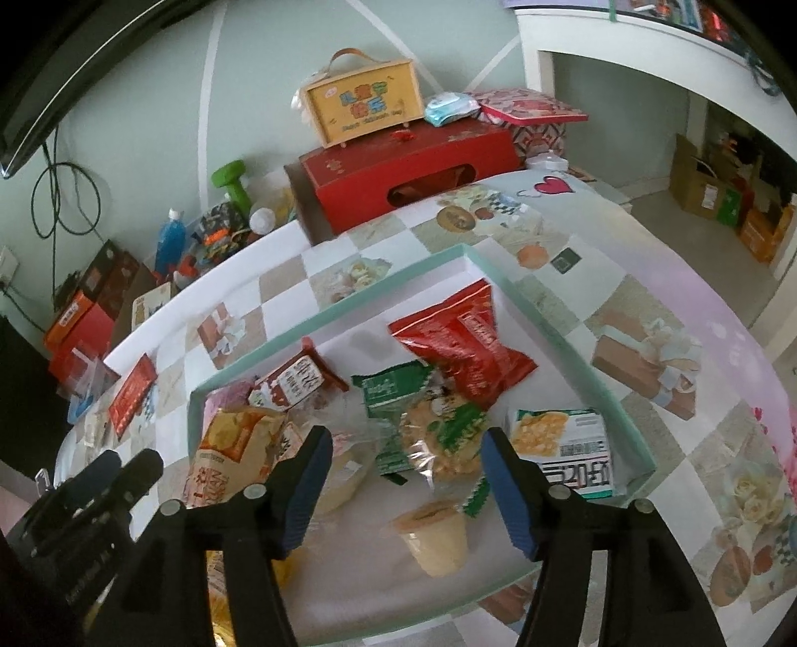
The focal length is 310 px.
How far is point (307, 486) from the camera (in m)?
0.086
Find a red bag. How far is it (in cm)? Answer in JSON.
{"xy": [455, 333], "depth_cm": 17.3}
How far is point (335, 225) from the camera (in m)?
0.394
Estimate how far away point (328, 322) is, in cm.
25.0
